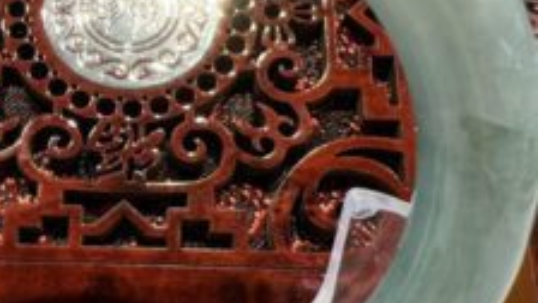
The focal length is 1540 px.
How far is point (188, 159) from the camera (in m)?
0.231
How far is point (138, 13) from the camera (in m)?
0.233
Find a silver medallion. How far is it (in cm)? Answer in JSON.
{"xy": [133, 10], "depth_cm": 23.3}
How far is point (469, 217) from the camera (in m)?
0.177
